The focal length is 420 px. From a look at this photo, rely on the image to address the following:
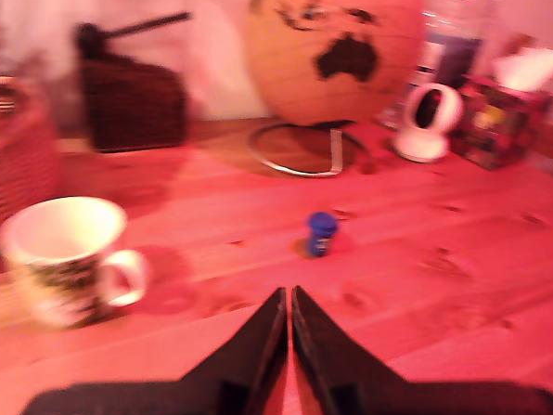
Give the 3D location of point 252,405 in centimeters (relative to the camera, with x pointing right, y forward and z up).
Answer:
(-0.4, 7.7, -3.6)

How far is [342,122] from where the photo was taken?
21.89 inches

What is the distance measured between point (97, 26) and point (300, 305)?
53.9 centimetres

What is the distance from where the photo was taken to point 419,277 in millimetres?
450

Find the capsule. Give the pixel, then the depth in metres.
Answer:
(322, 233), 0.431 metres

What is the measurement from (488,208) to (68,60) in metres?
0.612

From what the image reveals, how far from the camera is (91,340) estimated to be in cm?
33.5

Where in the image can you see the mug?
(68, 254)

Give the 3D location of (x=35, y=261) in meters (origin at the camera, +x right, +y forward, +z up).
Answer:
(-0.167, 0.292, -0.038)

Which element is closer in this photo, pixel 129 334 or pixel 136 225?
pixel 129 334

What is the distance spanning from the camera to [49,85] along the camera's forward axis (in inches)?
23.13

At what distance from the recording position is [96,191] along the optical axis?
502mm

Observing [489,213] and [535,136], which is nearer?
[489,213]

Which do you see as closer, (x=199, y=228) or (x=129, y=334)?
(x=129, y=334)

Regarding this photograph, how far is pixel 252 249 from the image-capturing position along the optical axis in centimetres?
45.2

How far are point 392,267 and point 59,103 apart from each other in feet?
1.672

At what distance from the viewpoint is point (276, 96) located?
537 mm

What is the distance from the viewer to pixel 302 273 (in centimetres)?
43.1

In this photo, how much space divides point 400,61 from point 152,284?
380 millimetres
